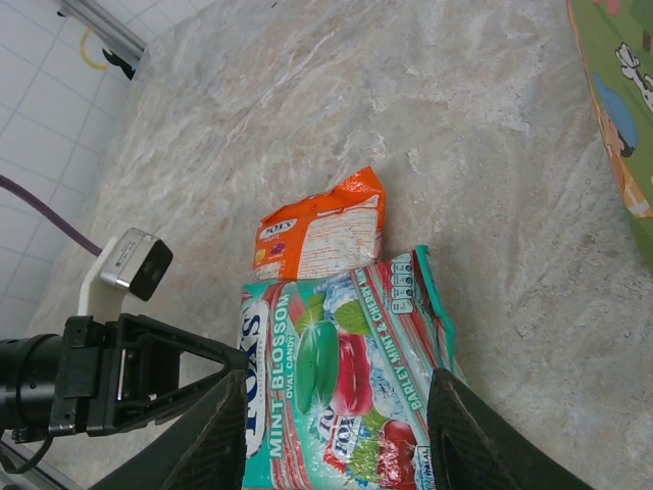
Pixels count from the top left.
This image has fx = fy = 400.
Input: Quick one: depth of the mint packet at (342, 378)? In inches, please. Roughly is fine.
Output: ~8 in
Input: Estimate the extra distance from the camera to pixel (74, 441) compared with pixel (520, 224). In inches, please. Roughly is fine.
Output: ~7 in
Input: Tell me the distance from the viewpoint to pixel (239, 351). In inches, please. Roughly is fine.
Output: ~10 in
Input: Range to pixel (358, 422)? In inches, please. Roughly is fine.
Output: ~8 in
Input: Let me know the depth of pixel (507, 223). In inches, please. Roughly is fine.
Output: ~10 in
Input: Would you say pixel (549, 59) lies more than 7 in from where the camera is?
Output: yes
